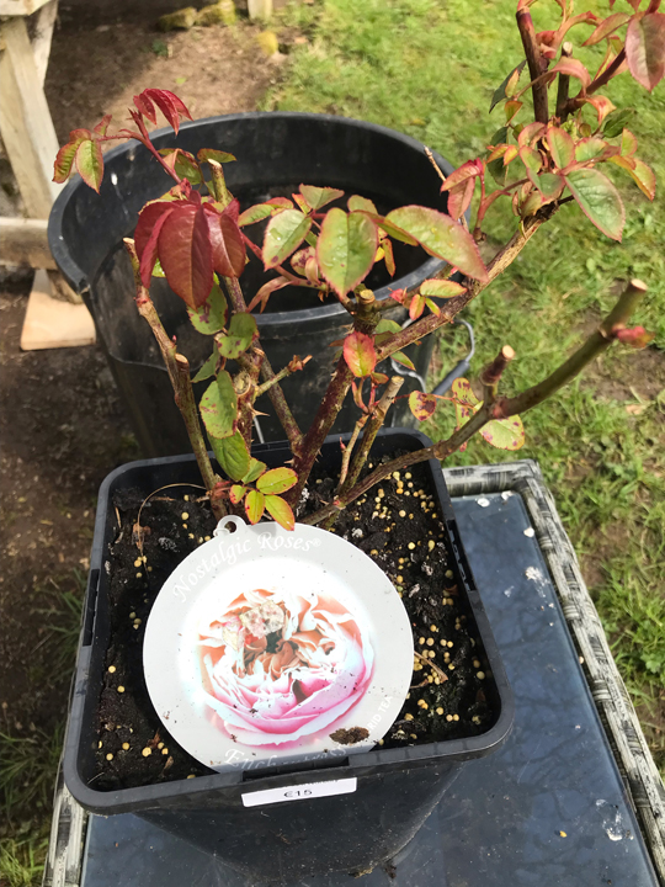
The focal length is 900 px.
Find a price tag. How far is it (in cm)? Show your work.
Position in the image: (301, 792)
Edges: (243, 800), (357, 784)
Size in pixels = √((357 − 243)² + (800 − 784)²) = 115 px
True size ≈ 4.7 cm
Depth = focal length × true size ÷ size in pixels = 900 × 4.7 ÷ 115 = 36.8 cm
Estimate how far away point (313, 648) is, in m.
0.399
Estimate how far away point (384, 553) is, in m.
0.460
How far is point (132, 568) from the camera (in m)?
0.448
